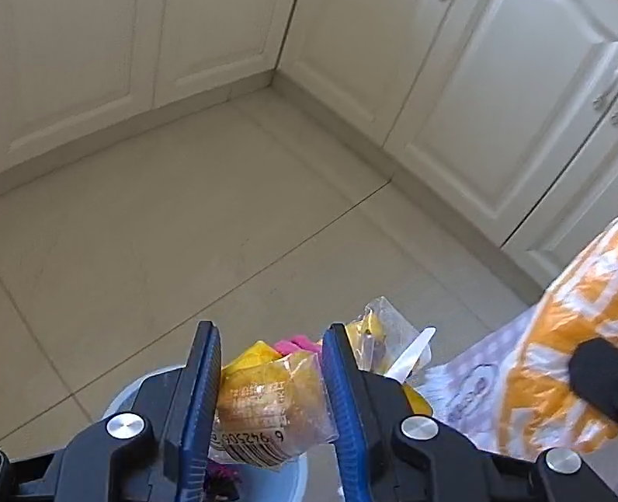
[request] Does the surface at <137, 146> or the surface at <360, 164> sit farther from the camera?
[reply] surface at <360, 164>
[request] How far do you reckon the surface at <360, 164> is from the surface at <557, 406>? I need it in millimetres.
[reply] 1231
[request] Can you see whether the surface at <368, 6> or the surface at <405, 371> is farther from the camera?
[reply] surface at <368, 6>
